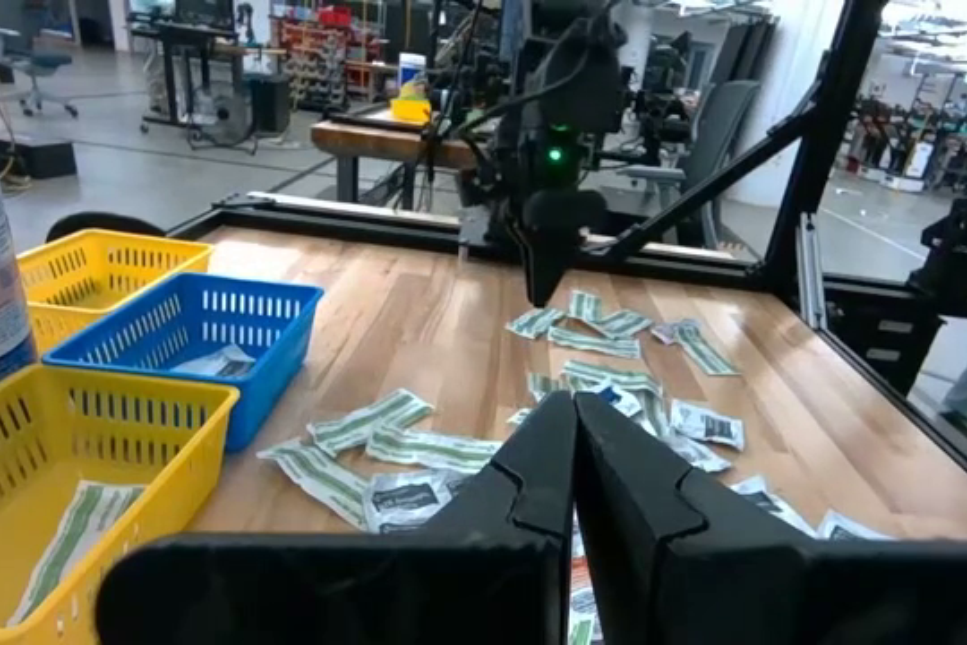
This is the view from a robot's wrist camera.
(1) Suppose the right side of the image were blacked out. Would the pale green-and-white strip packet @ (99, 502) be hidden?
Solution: No
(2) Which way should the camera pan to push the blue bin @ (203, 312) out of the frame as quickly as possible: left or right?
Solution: Right
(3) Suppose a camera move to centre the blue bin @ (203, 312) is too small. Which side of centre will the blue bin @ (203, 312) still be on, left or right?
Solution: Left
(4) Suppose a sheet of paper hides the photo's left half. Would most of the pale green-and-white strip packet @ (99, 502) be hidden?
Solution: Yes
